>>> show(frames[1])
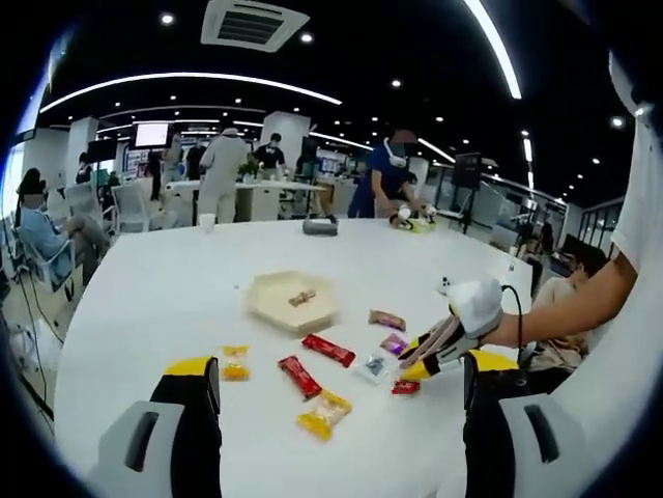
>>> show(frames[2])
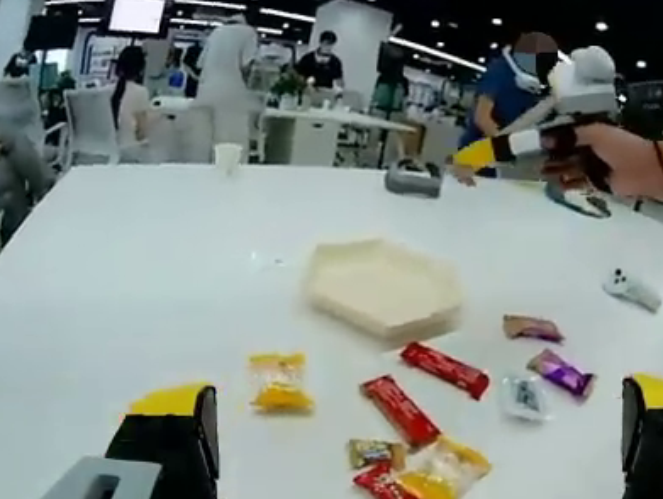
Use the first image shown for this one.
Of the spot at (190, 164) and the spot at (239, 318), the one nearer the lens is the spot at (239, 318).
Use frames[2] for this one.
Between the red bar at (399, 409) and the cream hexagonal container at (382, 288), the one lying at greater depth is the cream hexagonal container.
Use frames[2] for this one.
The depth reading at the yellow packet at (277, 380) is 0.3m.
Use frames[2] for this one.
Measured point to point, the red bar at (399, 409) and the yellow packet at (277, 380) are 0.1m apart.
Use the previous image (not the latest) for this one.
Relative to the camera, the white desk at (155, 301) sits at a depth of 0.4m.
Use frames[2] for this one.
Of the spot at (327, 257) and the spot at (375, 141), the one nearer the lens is the spot at (327, 257).
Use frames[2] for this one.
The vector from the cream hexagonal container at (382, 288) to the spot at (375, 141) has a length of 3.9m.
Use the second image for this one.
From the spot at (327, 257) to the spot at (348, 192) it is 0.4m.
